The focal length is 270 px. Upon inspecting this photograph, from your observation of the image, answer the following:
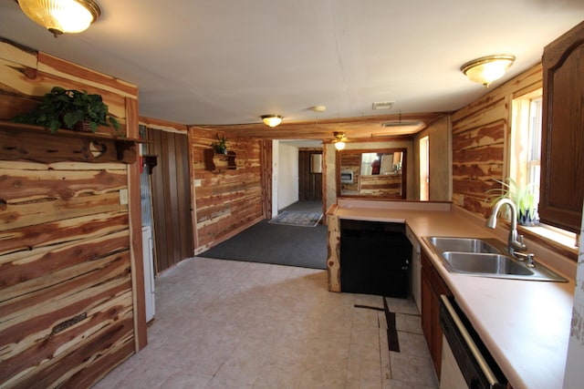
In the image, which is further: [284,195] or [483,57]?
[284,195]

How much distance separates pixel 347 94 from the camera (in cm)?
250

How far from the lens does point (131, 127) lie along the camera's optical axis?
2078 mm

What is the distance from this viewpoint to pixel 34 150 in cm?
152

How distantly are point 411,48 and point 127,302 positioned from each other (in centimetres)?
264

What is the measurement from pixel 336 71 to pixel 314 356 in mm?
2142

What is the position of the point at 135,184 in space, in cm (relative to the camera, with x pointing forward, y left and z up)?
(211, 123, 8)

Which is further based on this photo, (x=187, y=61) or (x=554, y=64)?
(x=187, y=61)

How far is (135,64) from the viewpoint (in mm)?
1744

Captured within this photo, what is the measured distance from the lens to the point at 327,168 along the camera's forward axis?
6.55 m

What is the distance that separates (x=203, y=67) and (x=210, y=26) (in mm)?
573

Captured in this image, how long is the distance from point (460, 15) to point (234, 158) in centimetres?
465

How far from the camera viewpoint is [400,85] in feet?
7.38

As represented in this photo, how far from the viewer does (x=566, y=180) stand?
0.99m

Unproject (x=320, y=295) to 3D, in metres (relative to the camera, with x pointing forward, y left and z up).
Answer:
(3.02, -0.32, -1.14)

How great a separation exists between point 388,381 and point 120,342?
1.97 m

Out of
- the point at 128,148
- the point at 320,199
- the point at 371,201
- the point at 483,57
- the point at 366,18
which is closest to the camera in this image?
the point at 366,18

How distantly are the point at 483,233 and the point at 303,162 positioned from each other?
8.81 m

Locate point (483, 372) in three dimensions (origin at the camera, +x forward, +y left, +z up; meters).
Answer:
(0.95, -0.67, -0.63)

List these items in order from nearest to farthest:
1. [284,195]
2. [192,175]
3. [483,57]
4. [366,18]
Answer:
[366,18] → [483,57] → [192,175] → [284,195]

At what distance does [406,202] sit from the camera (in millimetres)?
3500

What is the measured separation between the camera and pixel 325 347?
86.0 inches

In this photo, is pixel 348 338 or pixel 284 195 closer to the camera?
pixel 348 338
